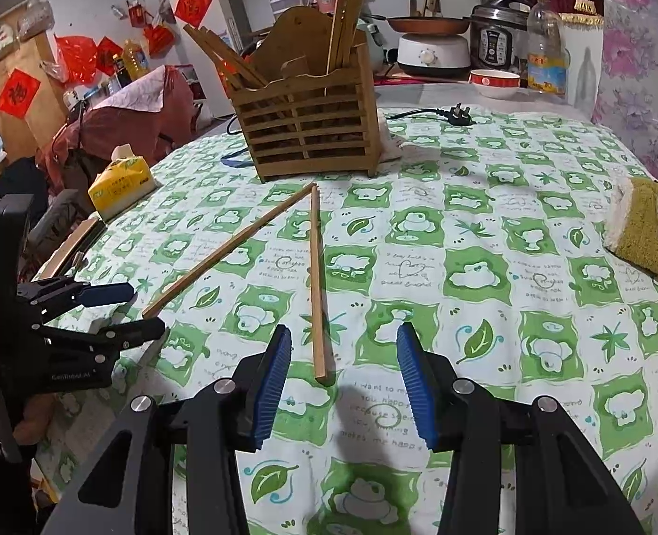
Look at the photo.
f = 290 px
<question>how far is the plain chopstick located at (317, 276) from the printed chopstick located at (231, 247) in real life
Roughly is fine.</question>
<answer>I'd say 4 inches.</answer>
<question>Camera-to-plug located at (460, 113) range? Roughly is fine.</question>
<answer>The depth is 14 inches.</answer>
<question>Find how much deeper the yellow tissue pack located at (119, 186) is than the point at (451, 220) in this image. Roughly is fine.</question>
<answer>Depth difference is 6 inches.</answer>
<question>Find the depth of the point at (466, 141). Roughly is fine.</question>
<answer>Around 12 inches.</answer>
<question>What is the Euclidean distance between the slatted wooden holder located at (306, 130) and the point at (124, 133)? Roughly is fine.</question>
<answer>Best guess: 64 inches.</answer>
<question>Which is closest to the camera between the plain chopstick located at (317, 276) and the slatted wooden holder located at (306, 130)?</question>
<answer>The plain chopstick is nearer.</answer>
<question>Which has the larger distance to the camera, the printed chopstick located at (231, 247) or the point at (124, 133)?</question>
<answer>The point at (124, 133) is more distant.</answer>
